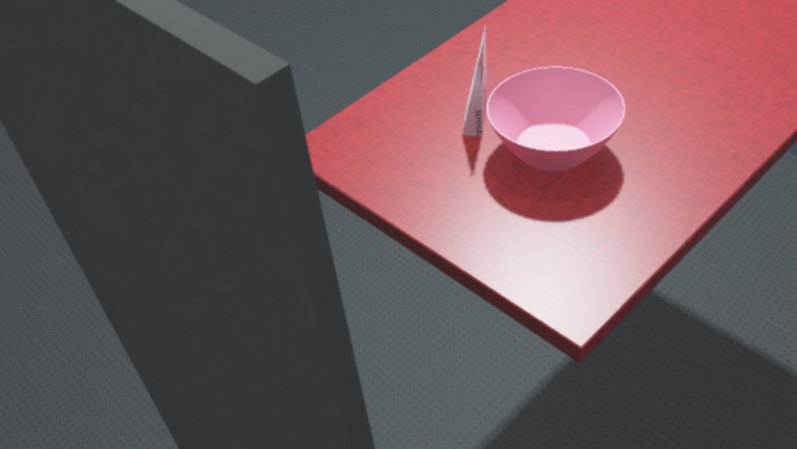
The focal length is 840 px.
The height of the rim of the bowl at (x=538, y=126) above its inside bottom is 6.5 centimetres.
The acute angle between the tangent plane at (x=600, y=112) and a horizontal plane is 58 deg.
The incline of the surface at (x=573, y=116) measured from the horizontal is 54 deg.
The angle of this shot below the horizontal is 45 deg.
